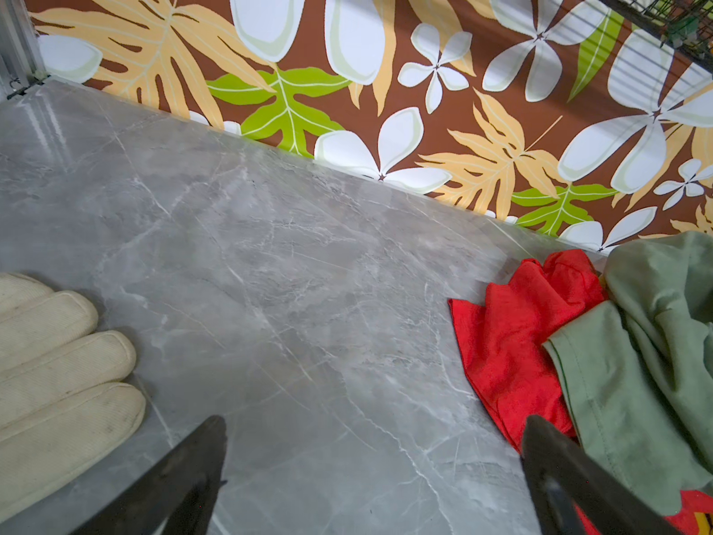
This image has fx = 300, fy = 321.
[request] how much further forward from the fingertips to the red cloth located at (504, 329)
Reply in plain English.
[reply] I'd say 20.1 centimeters.
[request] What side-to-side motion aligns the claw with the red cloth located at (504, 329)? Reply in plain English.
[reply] About 14.7 centimeters to the right.
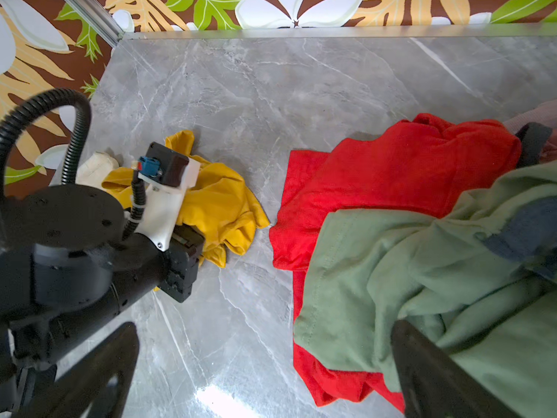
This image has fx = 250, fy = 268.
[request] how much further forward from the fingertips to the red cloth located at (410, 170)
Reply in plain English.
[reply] I'd say 17.1 centimeters.
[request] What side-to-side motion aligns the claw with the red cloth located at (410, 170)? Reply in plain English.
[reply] About 15.1 centimeters to the right.
